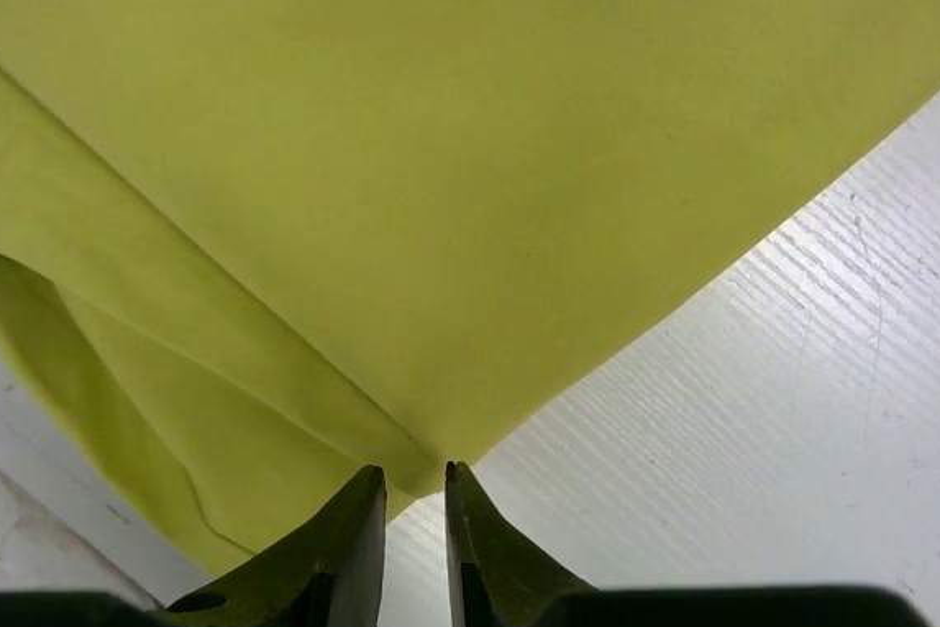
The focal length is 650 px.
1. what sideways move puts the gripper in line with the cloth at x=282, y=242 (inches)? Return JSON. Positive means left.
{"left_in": 1.4}
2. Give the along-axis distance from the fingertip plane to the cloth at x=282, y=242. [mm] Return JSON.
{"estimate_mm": 62}
